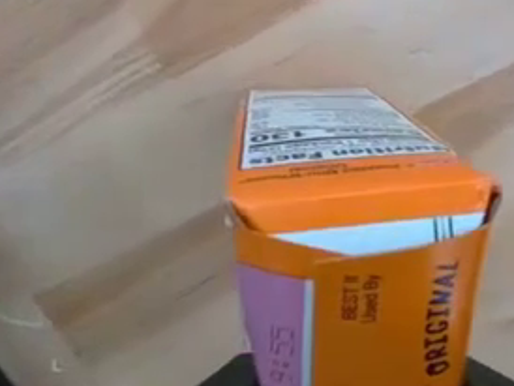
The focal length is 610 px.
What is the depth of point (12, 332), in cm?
23.0
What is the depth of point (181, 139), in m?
0.202
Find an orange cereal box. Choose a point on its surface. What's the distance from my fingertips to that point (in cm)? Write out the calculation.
Where the fingertips would meet: at (354, 380), depth ≈ 11.0 cm
Orange cereal box: at (353, 323), depth ≈ 8.7 cm
Ahead = object depth − fingertip depth = 8.7 − 11.0 = -2.3 cm
Right of the fingertips ≈ -0.2 cm
Down from the fingertips ≈ -1.2 cm
Straight-line distance = √(ahead² + right² + down²) = √((-2.3)² + (-0.2)² + (-1.2)²) = 2.6 cm
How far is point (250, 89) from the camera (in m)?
0.196
